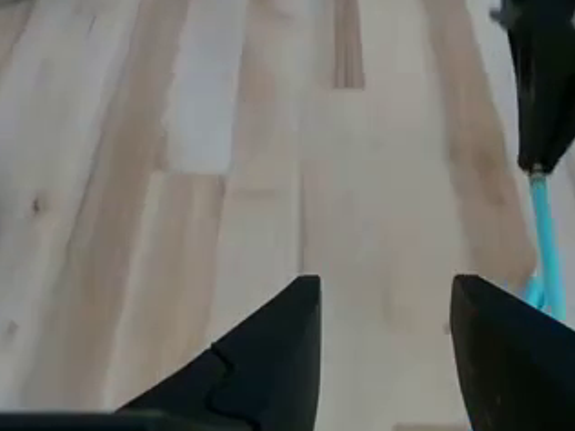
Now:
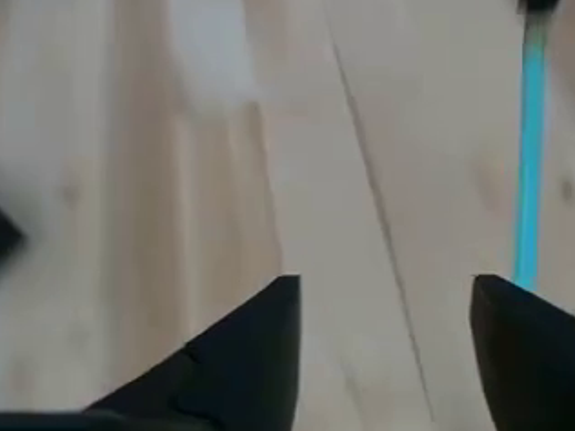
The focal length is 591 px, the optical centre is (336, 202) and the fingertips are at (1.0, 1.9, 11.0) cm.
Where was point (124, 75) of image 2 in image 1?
[117, 120]
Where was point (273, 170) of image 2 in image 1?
[223, 237]
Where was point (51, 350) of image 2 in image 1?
out of view
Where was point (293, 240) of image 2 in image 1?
[224, 298]
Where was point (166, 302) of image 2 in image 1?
[99, 319]
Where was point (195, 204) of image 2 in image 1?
[149, 246]
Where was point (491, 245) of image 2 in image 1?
[383, 357]
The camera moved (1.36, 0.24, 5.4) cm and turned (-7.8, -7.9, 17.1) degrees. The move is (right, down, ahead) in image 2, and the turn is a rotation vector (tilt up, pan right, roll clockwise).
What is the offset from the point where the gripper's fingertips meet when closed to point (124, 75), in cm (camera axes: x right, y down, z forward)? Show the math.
Match in image 1: (117, 120)
Lens distortion: small
Corrected for the turn = (117, 120) rotated by (7.8, 7.9, -17.1) degrees = (176, 98)
Disparity in x = 176 - 124 = 52 px
Pixels from centre = 176 - 336 = -160 px
Depth = (focal length · move right - pixels from centre · move ahead) / disparity = (591 · 1.36 - (-160) · 5.4) / 52 = (803.76 - (-864)) / 52 = 1667.76 / 52 = 32.1 cm
Right of the camera = (x - centre x) · depth / focal length = (124 - 336) · 32.1 / 591 = -11.5 cm
Down from the camera = (y - centre y) · depth / focal length = (75 - 202) · 32.1 / 591 = -6.9 cm
Offset = (right, down, depth) - fingertips = (-11.5, -6.9, 32.1) - (1.0, 1.9, 11.0) = (-12.5, -8.8, 21.1) cm
Between the fingers? no
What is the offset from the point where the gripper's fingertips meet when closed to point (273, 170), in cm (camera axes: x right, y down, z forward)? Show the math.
Match in image 1: (223, 237)
Lens distortion: small
Corrected for the turn = (223, 237) rotated by (7.8, 7.9, -17.1) degrees = (308, 177)
Disparity in x = 308 - 273 = 35 px
Pixels from centre = 308 - 336 = -28 px
Depth = (focal length · move right - pixels from centre · move ahead) / disparity = (591 · 1.36 - (-28) · 5.4) / 35 = (803.76 - (-151.2)) / 35 = 954.96 / 35 = 27.3 cm
Right of the camera = (x - centre x) · depth / focal length = (273 - 336) · 27.3 / 591 = -2.9 cm
Down from the camera = (y - centre y) · depth / focal length = (170 - 202) · 27.3 / 591 = -1.5 cm
Offset = (right, down, depth) - fingertips = (-2.9, -1.5, 27.3) - (1.0, 1.9, 11.0) = (-3.9, -3.4, 16.3) cm
Between the fingers? no
